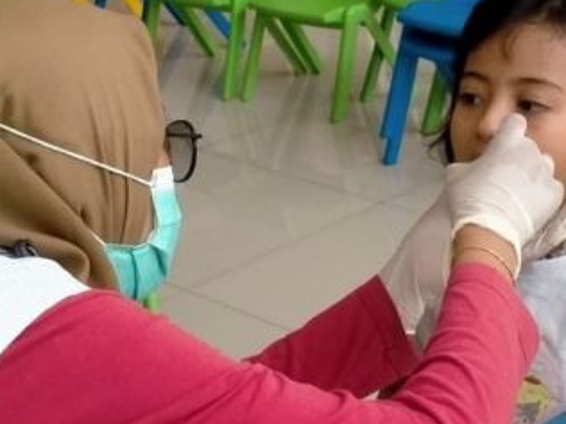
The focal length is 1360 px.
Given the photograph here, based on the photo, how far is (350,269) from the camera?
3636 mm

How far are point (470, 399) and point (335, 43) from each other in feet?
15.6

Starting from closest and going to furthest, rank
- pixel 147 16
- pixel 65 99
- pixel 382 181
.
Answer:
pixel 65 99, pixel 382 181, pixel 147 16

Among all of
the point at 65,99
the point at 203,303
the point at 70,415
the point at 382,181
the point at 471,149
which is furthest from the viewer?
the point at 382,181

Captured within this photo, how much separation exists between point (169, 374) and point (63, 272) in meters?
0.15

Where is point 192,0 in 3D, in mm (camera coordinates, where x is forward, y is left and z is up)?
(5033, 336, 785)

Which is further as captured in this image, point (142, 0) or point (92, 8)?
point (142, 0)

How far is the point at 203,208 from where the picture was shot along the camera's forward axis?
407 centimetres

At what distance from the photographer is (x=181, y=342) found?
1074mm

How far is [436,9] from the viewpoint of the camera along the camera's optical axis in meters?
4.43

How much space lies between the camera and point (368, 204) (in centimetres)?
407

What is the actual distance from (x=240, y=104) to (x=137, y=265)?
136 inches

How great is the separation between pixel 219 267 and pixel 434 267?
2.23 m

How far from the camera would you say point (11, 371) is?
1037 mm

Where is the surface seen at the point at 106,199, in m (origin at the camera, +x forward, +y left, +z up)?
(1.32, 0.17, 0.01)

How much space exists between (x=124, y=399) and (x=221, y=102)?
4067 mm

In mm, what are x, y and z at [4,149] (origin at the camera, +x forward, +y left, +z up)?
(1179, 245, 55)

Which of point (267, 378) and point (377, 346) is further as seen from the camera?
point (377, 346)

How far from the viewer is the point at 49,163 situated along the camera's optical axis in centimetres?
124

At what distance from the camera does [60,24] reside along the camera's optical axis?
4.17ft

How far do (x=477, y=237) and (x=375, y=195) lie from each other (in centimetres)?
293

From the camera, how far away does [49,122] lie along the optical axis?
4.03ft

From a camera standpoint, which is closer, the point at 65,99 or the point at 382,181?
the point at 65,99
